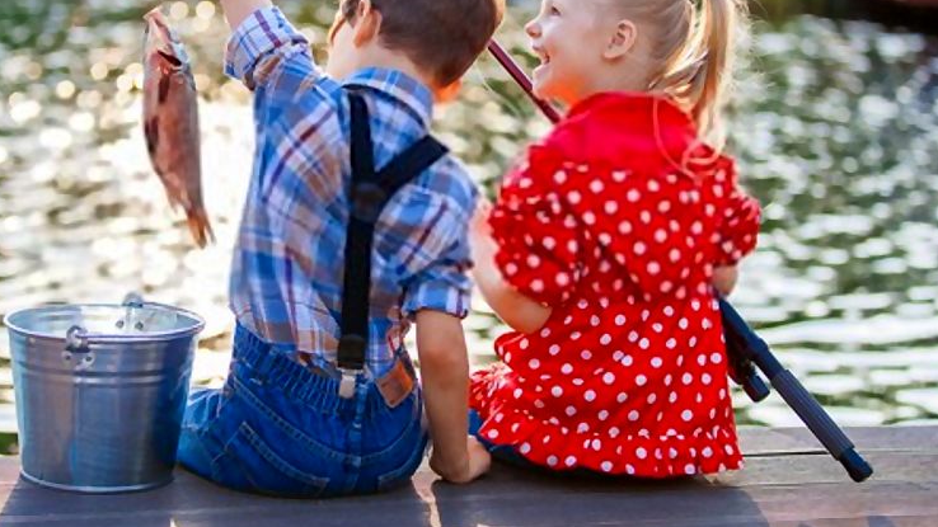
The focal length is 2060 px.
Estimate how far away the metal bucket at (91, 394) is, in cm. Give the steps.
Endpoints: (3, 322), (204, 322)
True span ≈ 28.5 cm
Apparent span = 204 - 3 = 201 px
Depth = focal length * true span / apparent span = 2060 * 28.5 / 201 = 292.1 cm
